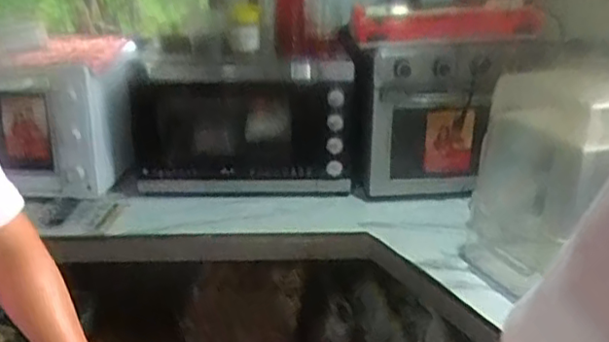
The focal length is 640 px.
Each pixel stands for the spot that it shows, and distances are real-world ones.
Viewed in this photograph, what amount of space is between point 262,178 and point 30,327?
103.3 centimetres

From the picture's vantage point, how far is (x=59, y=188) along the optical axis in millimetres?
1649

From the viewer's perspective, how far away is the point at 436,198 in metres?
1.64

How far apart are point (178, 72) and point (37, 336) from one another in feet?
4.76

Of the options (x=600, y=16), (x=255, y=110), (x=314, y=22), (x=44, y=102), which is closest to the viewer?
(x=44, y=102)

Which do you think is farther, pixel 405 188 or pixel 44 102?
pixel 405 188

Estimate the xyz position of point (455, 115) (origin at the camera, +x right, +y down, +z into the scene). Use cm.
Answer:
(37.3, -13.8, 158.0)

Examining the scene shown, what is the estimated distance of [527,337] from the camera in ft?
1.10

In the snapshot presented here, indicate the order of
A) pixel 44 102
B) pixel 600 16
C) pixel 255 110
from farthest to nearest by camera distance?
pixel 255 110 → pixel 600 16 → pixel 44 102

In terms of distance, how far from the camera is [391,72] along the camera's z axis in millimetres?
1545

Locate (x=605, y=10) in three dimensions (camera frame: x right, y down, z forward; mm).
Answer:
(728, -389, 1550)

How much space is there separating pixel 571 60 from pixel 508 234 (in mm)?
438

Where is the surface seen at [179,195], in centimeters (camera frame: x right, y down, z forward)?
(-33.1, 6.6, 169.6)

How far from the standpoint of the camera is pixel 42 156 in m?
1.55

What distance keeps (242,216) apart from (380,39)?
576mm

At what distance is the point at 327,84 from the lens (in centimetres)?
163.3

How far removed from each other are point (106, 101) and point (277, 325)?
2.517 ft

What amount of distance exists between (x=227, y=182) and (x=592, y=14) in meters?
1.02

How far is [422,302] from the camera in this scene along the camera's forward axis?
79.34 inches

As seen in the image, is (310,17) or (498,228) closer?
(498,228)

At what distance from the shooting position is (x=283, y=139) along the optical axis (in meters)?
2.02

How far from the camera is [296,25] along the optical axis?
167.0 centimetres

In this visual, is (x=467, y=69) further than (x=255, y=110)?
No
